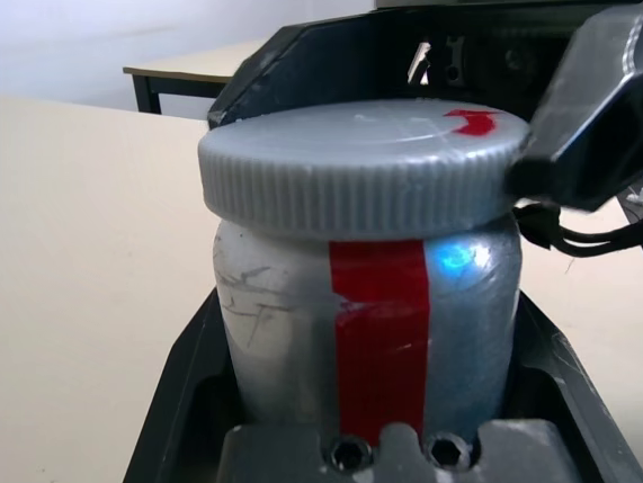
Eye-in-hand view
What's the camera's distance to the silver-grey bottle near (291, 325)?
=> 2.7 in
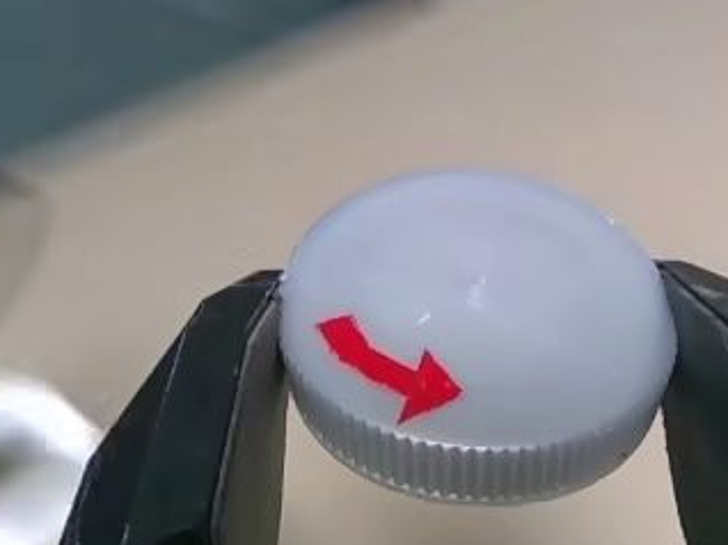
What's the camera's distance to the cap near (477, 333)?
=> 4.6 in
